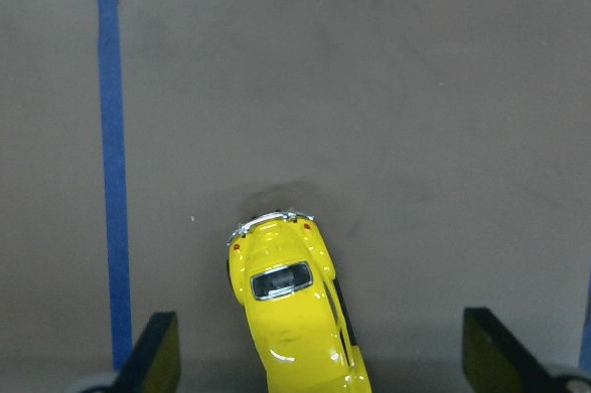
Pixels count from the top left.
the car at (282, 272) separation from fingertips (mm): 42
